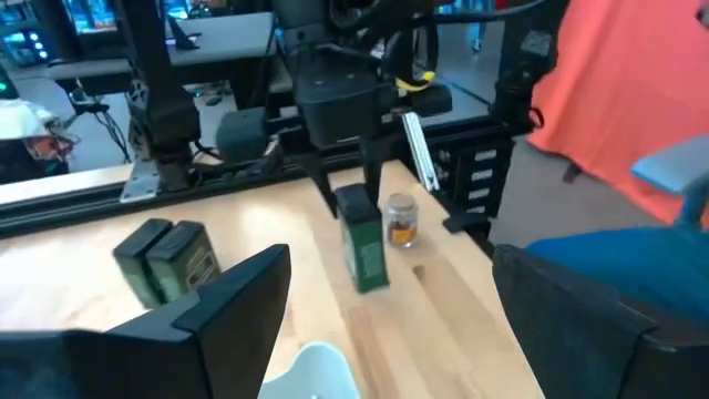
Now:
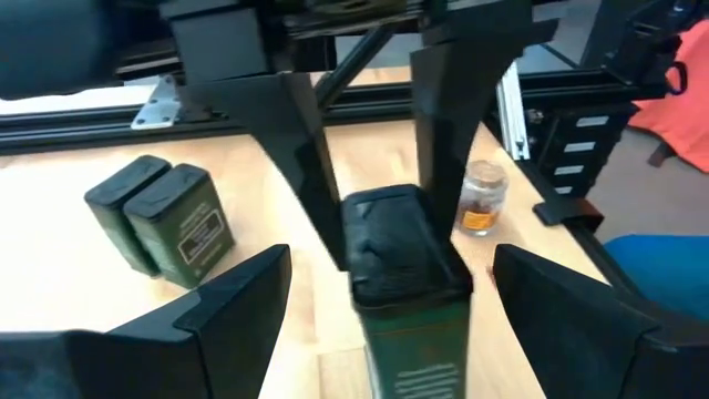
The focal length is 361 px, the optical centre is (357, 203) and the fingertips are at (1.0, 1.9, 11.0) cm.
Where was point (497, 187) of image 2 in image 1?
[411, 210]
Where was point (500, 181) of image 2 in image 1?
[411, 205]
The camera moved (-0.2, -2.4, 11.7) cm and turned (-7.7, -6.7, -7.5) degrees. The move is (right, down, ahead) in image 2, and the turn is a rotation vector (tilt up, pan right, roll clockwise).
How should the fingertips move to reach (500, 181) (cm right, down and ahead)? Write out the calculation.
Same point in image 1: (411, 205)
Lens distortion: small
Without the rotation = (411, 205) rotated by (7.7, 6.7, 7.5) degrees = (458, 166)
Parallax in x = 458 - 500 = -42 px
Pixels from centre = 458 - 357 = 101 px
Depth = (focal length × move right - pixels from centre × move ahead) / parallax = (361 × (-0.2) - 101 × 11.7) / (-42) = (-72.2 - 1181.7) / (-42) = -1253.9 / (-42) = 29.9 cm
Right of the camera = (x - centre x) × depth / focal length = (500 - 357) × 29.9 / 361 = 11.8 cm
Down from the camera = (y - centre y) × depth / focal length = (181 - 203) × 29.9 / 361 = -1.8 cm
Offset = (right, down, depth) - fingertips = (11.8, -1.8, 29.9) - (1.0, 1.9, 11.0) = (10.8, -3.7, 18.9) cm
If I closed now, would that point be between the fingertips? no
